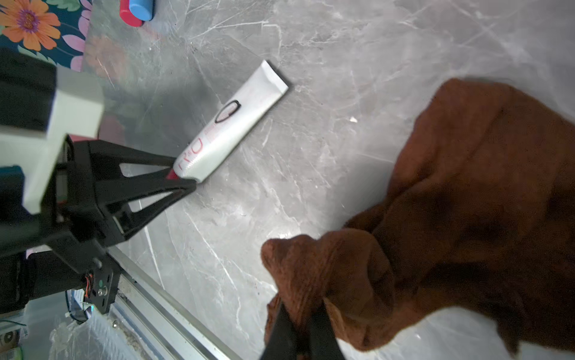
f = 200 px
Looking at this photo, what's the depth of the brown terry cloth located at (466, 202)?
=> ~4.7 inches.
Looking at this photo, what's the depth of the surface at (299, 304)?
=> ~2.6 inches.
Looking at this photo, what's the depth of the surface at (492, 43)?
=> ~5.0 inches.
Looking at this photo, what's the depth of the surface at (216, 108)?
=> ~9.6 inches.
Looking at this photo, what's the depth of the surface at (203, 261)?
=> ~9.3 inches.
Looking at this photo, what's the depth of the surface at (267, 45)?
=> ~8.4 inches.
